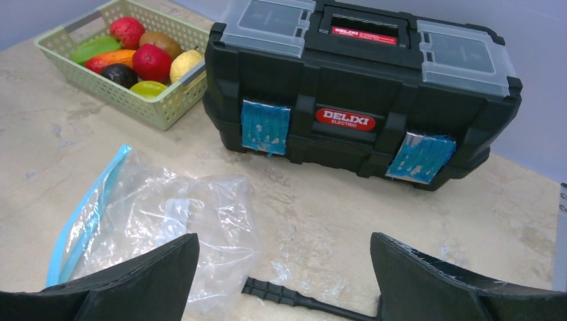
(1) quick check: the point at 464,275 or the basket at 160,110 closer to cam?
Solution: point at 464,275
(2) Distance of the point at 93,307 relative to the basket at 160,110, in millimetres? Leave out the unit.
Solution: 468
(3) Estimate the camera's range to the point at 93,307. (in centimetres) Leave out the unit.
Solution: 6.5
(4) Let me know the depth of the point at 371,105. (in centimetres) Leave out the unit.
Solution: 36.9
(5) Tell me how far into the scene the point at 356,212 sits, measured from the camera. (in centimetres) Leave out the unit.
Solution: 46.9
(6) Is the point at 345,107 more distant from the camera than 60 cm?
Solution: No.
